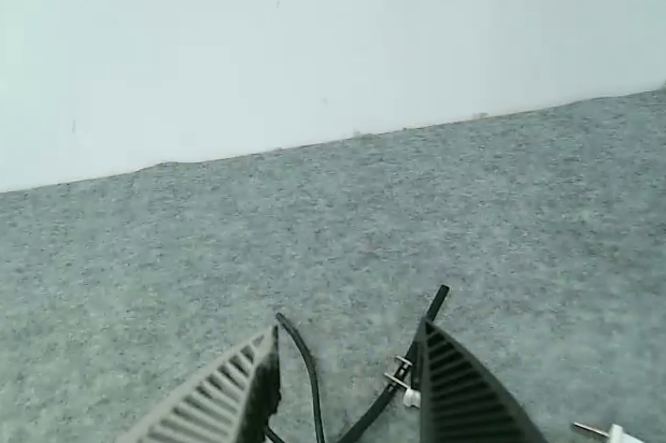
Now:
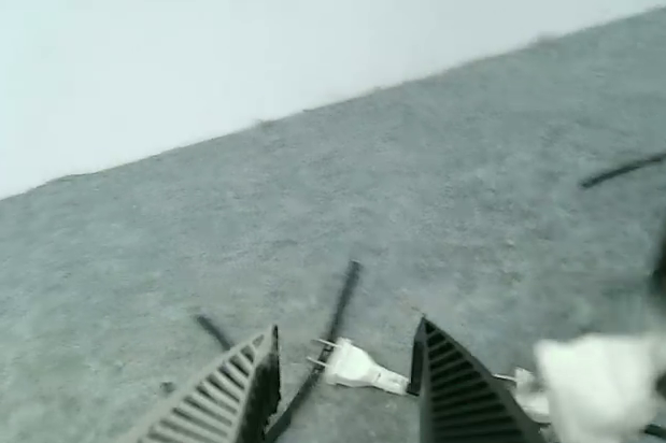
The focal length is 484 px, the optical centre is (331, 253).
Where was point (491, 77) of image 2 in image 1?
[604, 118]
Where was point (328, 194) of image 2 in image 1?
[420, 214]
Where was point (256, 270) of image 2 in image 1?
[341, 279]
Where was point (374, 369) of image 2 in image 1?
hidden
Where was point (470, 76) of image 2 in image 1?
[581, 114]
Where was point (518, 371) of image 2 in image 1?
[613, 428]
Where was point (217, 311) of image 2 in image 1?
[298, 313]
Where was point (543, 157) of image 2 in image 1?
[657, 207]
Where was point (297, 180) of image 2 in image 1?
[390, 196]
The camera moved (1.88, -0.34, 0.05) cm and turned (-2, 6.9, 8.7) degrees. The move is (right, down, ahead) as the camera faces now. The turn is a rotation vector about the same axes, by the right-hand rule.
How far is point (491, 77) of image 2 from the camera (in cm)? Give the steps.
In image 1: (604, 118)
Lens distortion: small
Corrected for the turn = (604, 118) rotated by (2, -6.9, -8.7) degrees = (511, 74)
Disparity in x = 511 - 491 = 20 px
Pixels from centre = 511 - 331 = 180 px
Depth = (focal length * move right - pixels from centre * move ahead) / disparity = (484 * 1.88 - 180 * 0.05) / 20 = (909.92 - 9) / 20 = 900.92 / 20 = 45.0 cm
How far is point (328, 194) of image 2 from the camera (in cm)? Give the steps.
In image 1: (420, 214)
Lens distortion: small
Corrected for the turn = (420, 214) rotated by (2, -6.9, -8.7) degrees = (353, 189)
Disparity in x = 353 - 328 = 25 px
Pixels from centre = 353 - 331 = 22 px
Depth = (focal length * move right - pixels from centre * move ahead) / disparity = (484 * 1.88 - 22 * 0.05) / 25 = (909.92 - 1.1) / 25 = 908.82 / 25 = 36.4 cm
